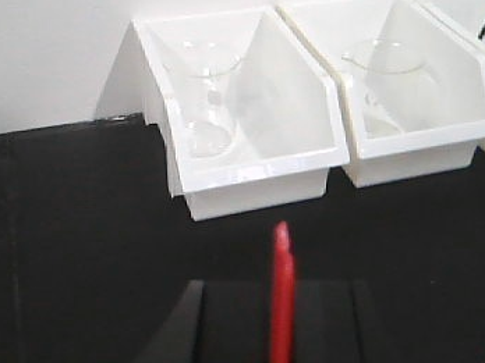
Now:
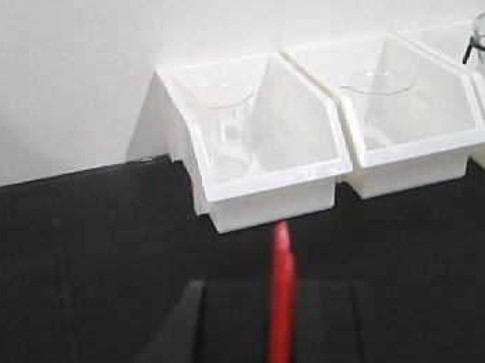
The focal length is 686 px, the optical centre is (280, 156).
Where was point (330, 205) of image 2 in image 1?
[321, 193]
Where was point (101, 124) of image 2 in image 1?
[66, 77]
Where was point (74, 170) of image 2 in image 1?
[34, 126]
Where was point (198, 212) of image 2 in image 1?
[172, 193]
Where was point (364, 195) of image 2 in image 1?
[359, 183]
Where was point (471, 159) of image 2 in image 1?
[479, 148]
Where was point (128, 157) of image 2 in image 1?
[97, 115]
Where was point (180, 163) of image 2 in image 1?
[155, 127]
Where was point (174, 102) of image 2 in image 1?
[151, 66]
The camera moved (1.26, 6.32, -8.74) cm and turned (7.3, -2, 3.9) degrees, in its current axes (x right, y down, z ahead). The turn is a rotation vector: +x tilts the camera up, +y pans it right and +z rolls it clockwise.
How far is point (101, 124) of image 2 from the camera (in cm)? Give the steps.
Match in image 1: (66, 77)
Lens distortion: small
Without the rotation = (66, 77) rotated by (-7.3, 2, -3.9) degrees = (91, 179)
Shift in y = 179 - 124 = 55 px
Pixels from centre = 179 - 156 = 23 px
Depth = (focal length * move down - pixels from centre * move ahead) / shift = (686 * 6.32 - 23 * (-8.74)) / 55 = (4335.52 - (-201.02)) / 55 = 4536.54 / 55 = 82.5 cm
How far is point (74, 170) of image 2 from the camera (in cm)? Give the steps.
Match in image 1: (34, 126)
Lens distortion: small
Without the rotation = (34, 126) rotated by (-7.3, 2, -3.9) degrees = (61, 229)
Shift in y = 229 - 170 = 59 px
Pixels from centre = 229 - 156 = 73 px
Depth = (focal length * move down - pixels from centre * move ahead) / shift = (686 * 6.32 - 73 * (-8.74)) / 59 = (4335.52 - (-638.02)) / 59 = 4973.54 / 59 = 84.3 cm
